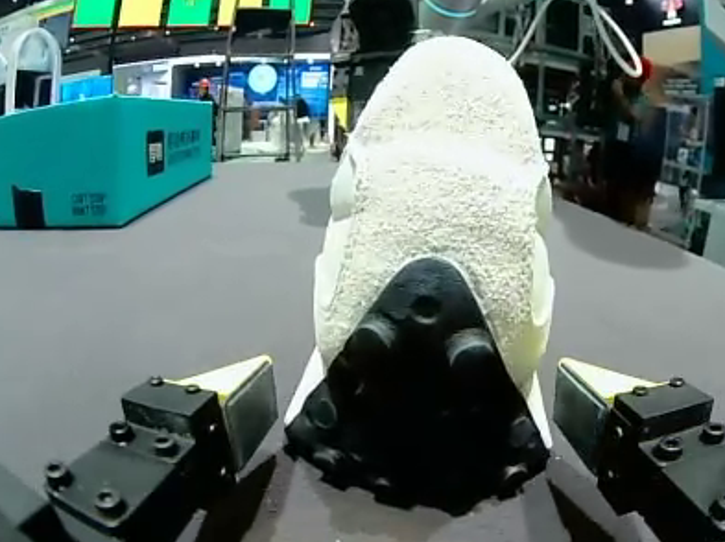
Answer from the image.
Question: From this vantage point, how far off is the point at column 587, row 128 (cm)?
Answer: 225.9 centimetres

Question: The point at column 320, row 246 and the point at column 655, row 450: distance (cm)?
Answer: 30.5 centimetres

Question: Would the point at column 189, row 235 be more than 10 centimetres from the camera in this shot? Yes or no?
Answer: yes

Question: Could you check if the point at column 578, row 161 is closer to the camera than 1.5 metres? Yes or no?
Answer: no

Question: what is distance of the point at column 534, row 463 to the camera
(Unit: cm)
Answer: 10.5 centimetres

